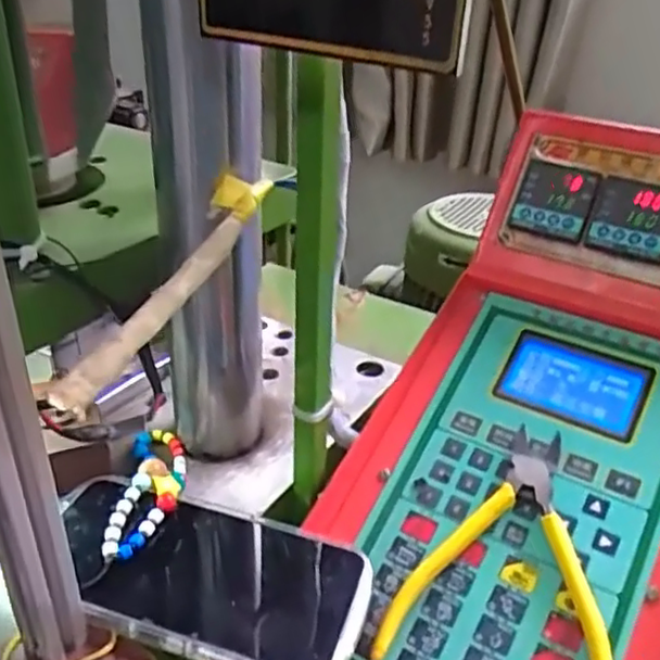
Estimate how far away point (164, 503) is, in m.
0.376
